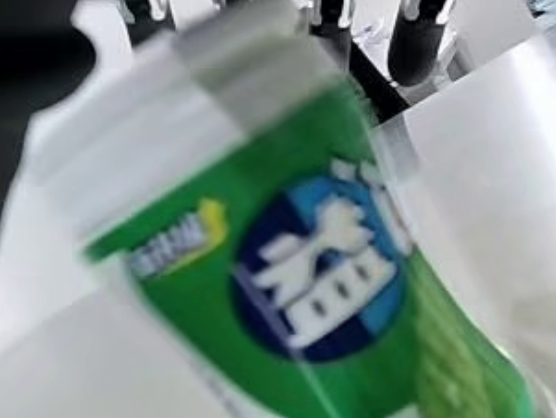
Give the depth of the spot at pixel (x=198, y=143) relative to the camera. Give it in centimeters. 8.9cm
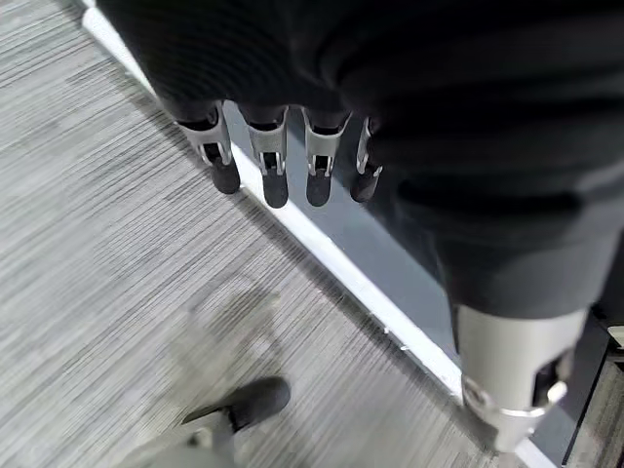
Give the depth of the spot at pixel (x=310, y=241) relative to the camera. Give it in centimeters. 48.3cm
